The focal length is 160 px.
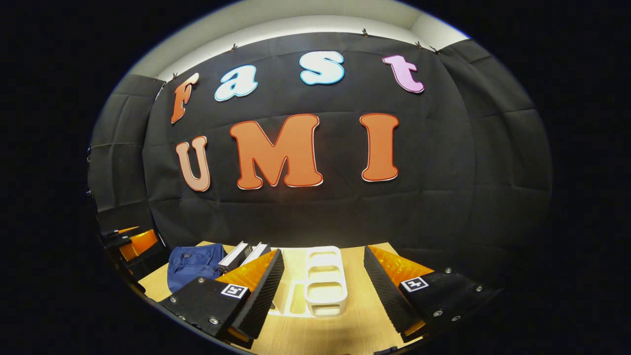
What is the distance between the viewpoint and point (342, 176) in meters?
0.597

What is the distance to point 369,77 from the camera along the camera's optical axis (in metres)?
0.482

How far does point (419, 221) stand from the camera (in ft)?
2.074

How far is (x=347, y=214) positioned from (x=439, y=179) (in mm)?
479

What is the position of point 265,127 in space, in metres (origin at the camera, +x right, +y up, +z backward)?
(-0.189, 0.231, -0.540)

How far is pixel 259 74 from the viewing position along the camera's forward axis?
1.584 feet

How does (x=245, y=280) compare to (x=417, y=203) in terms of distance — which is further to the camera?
(x=417, y=203)

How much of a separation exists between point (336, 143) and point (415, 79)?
54.6cm

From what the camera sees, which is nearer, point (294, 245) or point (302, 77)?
point (302, 77)

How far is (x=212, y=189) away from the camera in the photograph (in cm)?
63.4

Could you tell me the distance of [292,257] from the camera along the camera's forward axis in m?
0.467

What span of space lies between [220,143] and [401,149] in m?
0.748

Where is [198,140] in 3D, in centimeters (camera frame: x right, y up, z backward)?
(-54.7, 21.6, -55.9)

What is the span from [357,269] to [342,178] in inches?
16.72

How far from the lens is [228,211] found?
665mm

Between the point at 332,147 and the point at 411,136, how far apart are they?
1.122 feet

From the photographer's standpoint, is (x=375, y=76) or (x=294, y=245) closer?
(x=375, y=76)

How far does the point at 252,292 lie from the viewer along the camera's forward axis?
0.228ft

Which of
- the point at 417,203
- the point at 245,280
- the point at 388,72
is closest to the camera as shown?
the point at 245,280

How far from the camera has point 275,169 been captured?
0.587 metres

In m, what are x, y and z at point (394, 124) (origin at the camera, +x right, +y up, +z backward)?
(0.304, 0.257, -0.528)

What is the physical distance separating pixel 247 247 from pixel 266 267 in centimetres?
36.5

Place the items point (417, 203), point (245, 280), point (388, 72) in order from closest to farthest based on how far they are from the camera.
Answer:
1. point (245, 280)
2. point (388, 72)
3. point (417, 203)
